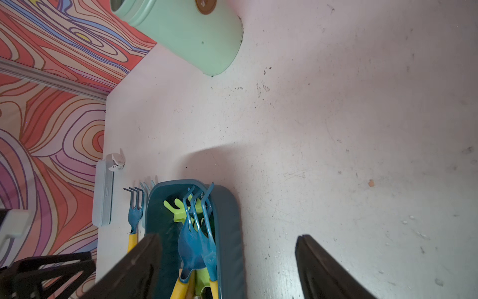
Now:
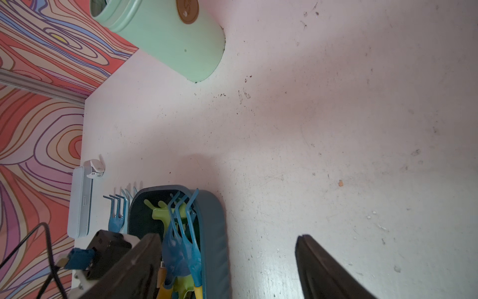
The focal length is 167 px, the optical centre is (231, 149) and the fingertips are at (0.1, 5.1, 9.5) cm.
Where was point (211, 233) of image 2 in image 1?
[226, 228]
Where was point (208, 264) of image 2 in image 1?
[223, 260]
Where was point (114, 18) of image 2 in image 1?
[133, 12]
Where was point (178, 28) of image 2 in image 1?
[195, 19]
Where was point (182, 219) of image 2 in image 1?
[198, 214]
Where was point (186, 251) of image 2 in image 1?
[202, 245]
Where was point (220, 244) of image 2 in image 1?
[234, 240]
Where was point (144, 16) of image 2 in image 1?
[162, 8]
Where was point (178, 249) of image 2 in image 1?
[194, 242]
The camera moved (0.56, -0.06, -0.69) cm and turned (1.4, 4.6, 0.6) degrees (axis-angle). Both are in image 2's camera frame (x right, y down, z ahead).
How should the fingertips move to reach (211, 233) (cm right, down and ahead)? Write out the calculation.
Same point in image 1: (226, 228)
Lens distortion: small
With the camera's turn undone = (226, 228) rotated by (-1.4, -4.6, -0.6) degrees = (213, 234)
Parallax in x = 213 − 211 = 2 px, too small to triangulate
Estimated depth ≈ 21.2 cm
Right of the camera ≈ -2.5 cm
Down from the camera ≈ 9.9 cm
From the fingertips = (right, down, depth) − fingertips = (-2.5, 9.9, 21.2) − (0.1, 5.1, 9.5) = (-2.6, 4.8, 11.7) cm
Between the fingers? no
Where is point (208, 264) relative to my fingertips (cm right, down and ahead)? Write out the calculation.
Same point in image 1: (223, 260)
Lens distortion: small
With the camera's turn undone = (223, 260) rotated by (-1.4, -4.6, -0.6) degrees = (210, 267)
Parallax in y = 267 − 264 = 3 px, too small to triangulate
Estimated depth ≈ 19.6 cm
Right of the camera ≈ -2.6 cm
Down from the camera ≈ 12.6 cm
From the fingertips = (right, down, depth) − fingertips = (-2.6, 12.6, 19.6) − (0.1, 5.1, 9.5) = (-2.7, 7.5, 10.1) cm
Between the fingers? no
